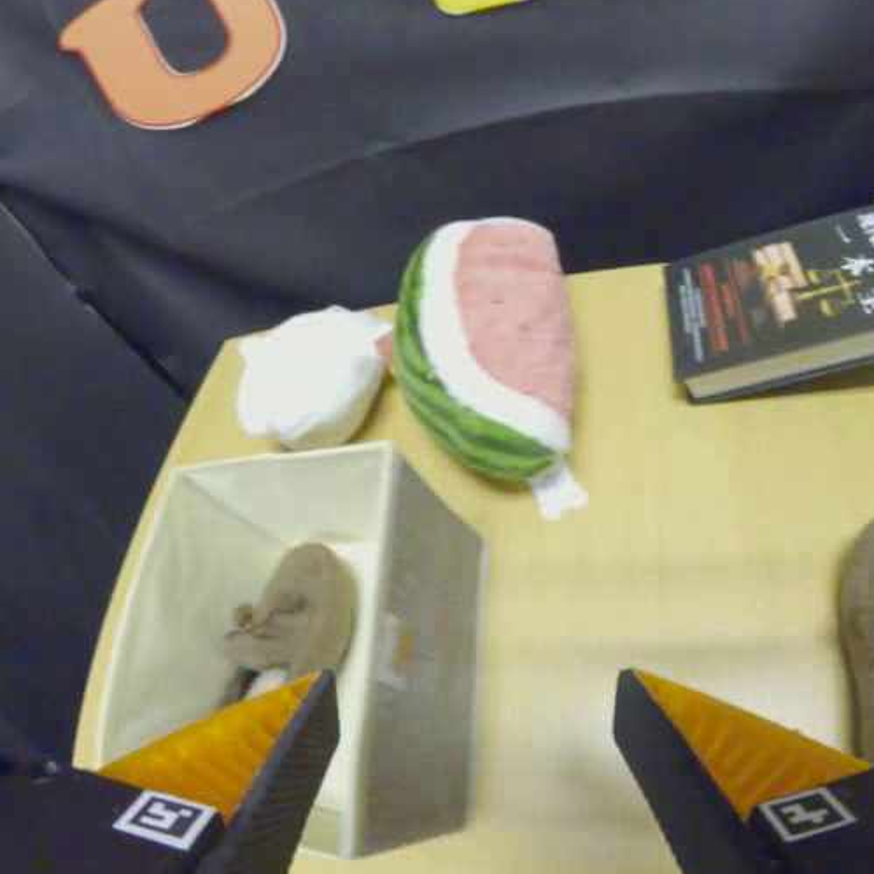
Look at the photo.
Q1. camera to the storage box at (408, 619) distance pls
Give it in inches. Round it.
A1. 12 in.

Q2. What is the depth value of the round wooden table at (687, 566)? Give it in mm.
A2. 392 mm.

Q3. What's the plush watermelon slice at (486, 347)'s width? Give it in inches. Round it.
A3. 6 in.

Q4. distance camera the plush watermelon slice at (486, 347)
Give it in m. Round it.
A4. 0.42 m.

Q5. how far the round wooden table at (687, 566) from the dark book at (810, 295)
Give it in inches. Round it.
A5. 11 in.

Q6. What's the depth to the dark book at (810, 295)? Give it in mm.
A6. 413 mm.

